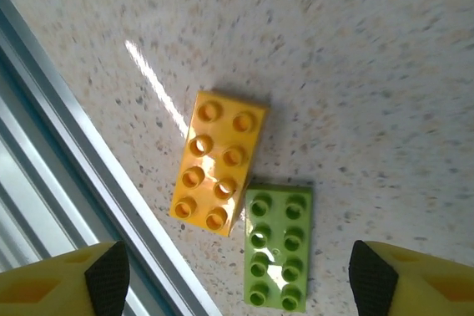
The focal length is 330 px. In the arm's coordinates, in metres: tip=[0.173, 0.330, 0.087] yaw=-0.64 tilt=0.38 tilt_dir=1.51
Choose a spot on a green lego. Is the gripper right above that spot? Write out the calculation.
Green lego: pixel (278, 210)
Spot straight below the gripper: (267, 189)
Offset right in the image: about 0.005 m
Offset up in the image: about -0.010 m
Image right, in the arm's axes = (cos(yaw), sin(yaw)) = (cos(-0.64), sin(-0.64)) = (0.802, -0.597)
Image up, in the arm's axes = (-sin(yaw), cos(yaw)) = (0.597, 0.802)
Move = offset right * image right + offset up * image up = 0.005 * (0.802, -0.597) + (-0.010) * (0.597, 0.802) = (-0.002, -0.011) m
Target = tip + move = (0.173, 0.330) + (-0.002, -0.011) = (0.171, 0.319) m
Length of the move = sqrt((-0.002)^2 + (-0.011)^2) = 0.011 m
Lined up (within 0.02 m)? 0.011 < 0.02, so yes
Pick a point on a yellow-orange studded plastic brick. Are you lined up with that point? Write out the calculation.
Yellow-orange studded plastic brick: pixel (224, 130)
Spot straight below the gripper: (267, 189)
Offset right in the image: about -0.018 m
Offset up in the image: about 0.029 m
Image right, in the arm's axes = (cos(yaw), sin(yaw)) = (cos(-0.64), sin(-0.64)) = (0.802, -0.597)
Image up, in the arm's axes = (-sin(yaw), cos(yaw)) = (0.597, 0.802)
Move = offset right * image right + offset up * image up = -0.018 * (0.802, -0.597) + 0.029 * (0.597, 0.802) = (0.003, 0.034) m
Target = tip + move = (0.173, 0.330) + (0.003, 0.034) = (0.176, 0.364) m
Length of the move = sqrt(0.003^2 + 0.034^2) = 0.034 m
Lined up (within 0.02 m)? 0.034 >= 0.02, so no
